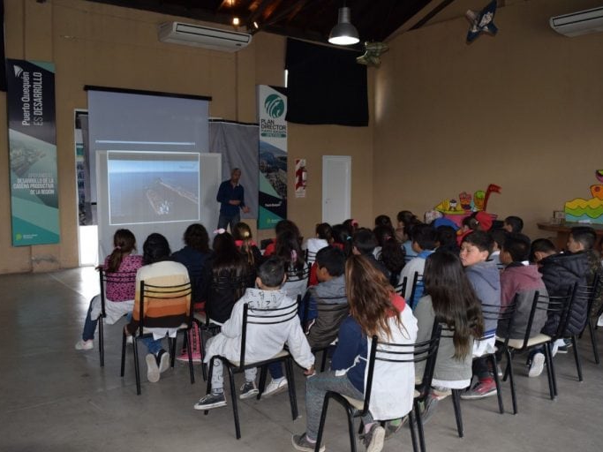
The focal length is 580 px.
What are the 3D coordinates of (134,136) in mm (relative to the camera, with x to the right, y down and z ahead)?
(-2423, -1301, 8440)

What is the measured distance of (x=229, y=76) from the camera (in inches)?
372

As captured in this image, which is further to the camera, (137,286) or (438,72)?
(438,72)

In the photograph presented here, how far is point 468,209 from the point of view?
980 centimetres

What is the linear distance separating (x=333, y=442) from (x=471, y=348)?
871 mm

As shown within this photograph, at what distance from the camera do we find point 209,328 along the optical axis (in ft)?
12.9

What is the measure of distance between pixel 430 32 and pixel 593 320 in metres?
7.01

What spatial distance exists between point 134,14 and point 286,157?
3384 mm

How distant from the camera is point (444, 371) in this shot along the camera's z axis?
294 centimetres

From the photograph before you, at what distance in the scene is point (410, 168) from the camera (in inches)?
420

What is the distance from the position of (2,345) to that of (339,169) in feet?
24.5

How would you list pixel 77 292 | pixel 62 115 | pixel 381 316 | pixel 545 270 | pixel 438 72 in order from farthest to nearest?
1. pixel 438 72
2. pixel 62 115
3. pixel 77 292
4. pixel 545 270
5. pixel 381 316

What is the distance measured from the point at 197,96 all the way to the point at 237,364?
21.9ft

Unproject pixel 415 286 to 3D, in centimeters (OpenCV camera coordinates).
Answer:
(77, 41, 398)

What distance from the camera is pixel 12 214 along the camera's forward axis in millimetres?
7644

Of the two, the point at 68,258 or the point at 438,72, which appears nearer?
the point at 68,258

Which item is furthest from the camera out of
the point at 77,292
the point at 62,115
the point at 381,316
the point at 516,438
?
the point at 62,115

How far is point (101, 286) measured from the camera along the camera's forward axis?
3.93 meters

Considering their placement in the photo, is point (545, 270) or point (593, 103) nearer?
point (545, 270)

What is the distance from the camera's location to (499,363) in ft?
14.0

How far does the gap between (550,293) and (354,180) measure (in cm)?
745

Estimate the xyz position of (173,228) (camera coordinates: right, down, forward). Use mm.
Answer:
(-1931, 33, 8777)

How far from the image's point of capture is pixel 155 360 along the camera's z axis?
3.94 meters
